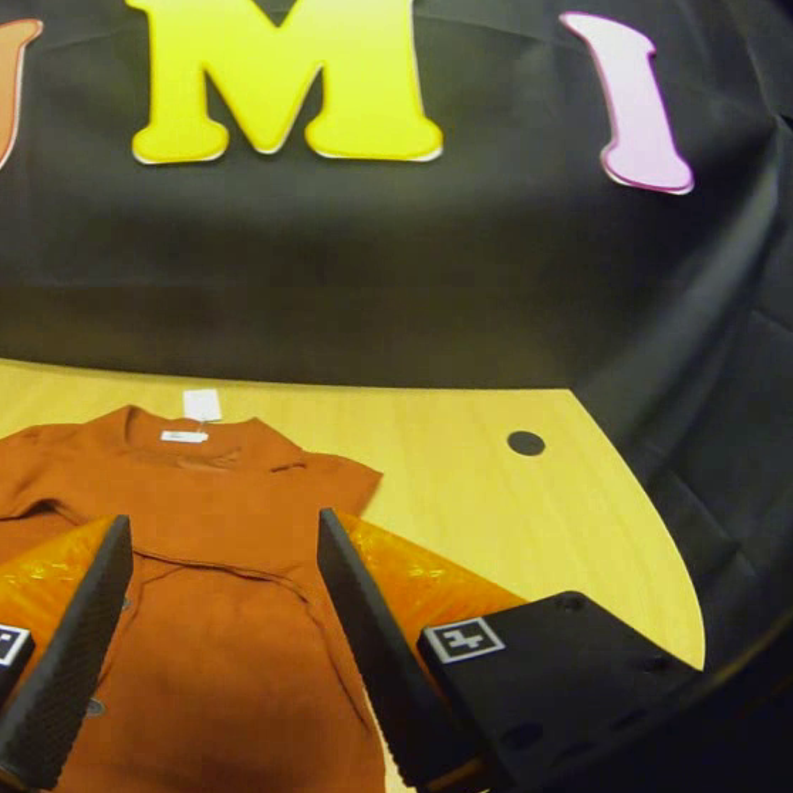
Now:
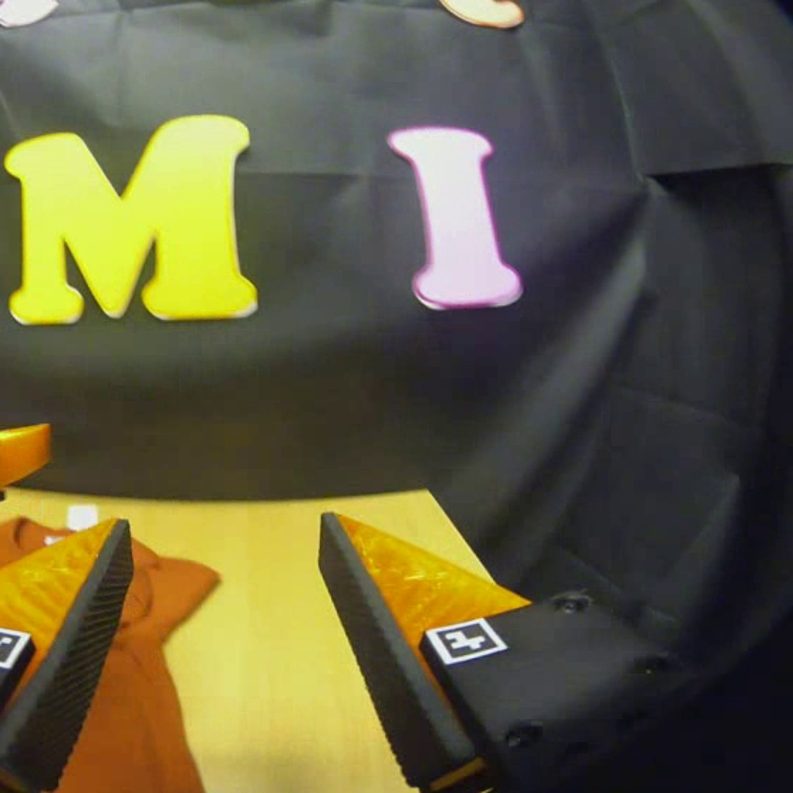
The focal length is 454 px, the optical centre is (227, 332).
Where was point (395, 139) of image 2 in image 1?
[568, 18]
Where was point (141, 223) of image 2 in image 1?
[304, 54]
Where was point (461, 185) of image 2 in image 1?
[634, 73]
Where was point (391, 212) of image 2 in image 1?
[577, 80]
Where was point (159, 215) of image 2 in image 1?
[327, 47]
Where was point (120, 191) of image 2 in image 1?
[276, 20]
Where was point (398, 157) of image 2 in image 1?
[573, 34]
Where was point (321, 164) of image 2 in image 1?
[501, 23]
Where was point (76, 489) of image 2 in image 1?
[196, 370]
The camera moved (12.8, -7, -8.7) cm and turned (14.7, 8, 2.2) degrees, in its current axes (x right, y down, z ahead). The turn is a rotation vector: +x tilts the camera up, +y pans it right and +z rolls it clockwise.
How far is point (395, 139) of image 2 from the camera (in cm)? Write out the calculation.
Same point in image 1: (568, 18)
Lens distortion: too large to triangulate
Depth by eye ~ 56.4 cm
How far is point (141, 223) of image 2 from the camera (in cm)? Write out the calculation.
Same point in image 1: (304, 54)
Lens distortion: too large to triangulate
Depth by eye ~ 58.8 cm
